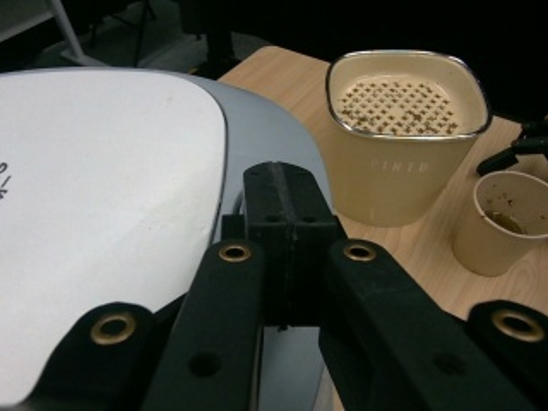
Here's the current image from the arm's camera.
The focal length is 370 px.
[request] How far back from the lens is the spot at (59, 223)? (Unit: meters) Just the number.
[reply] 0.112
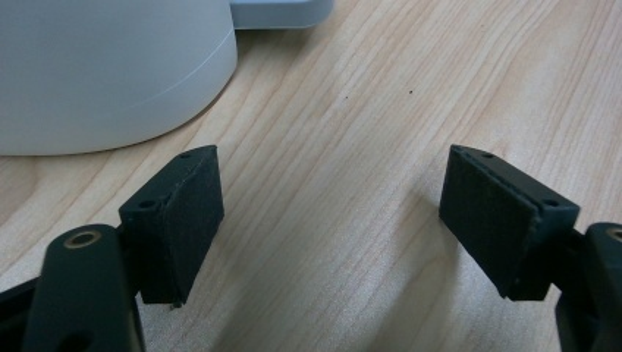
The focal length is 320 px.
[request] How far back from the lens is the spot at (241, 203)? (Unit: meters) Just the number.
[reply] 0.106
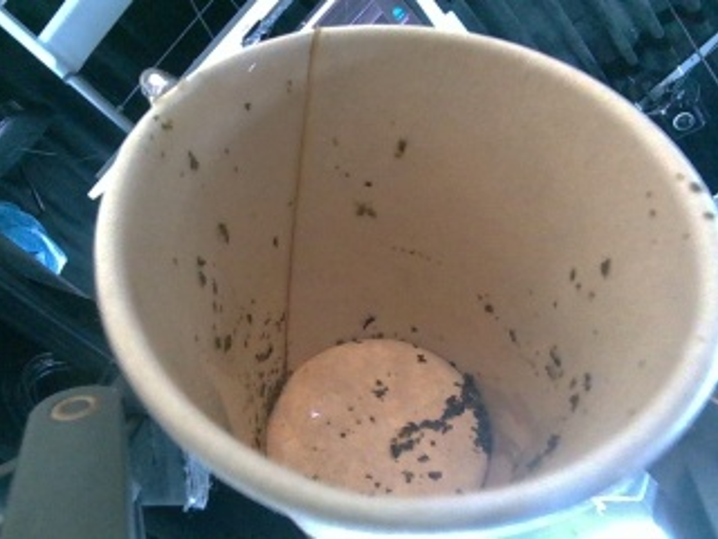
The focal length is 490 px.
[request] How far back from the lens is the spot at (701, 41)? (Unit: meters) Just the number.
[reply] 2.203
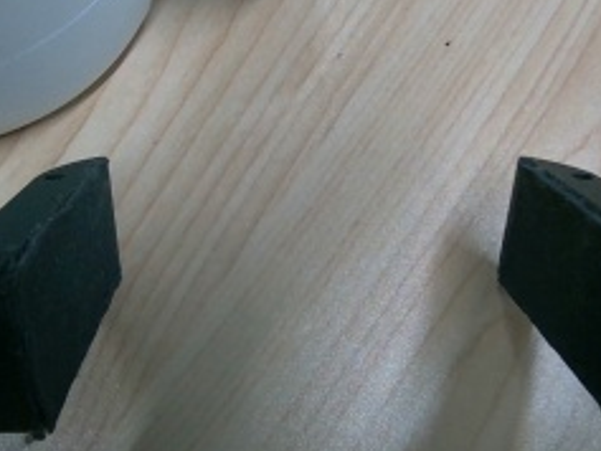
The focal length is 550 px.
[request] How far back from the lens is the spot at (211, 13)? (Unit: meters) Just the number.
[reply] 0.129
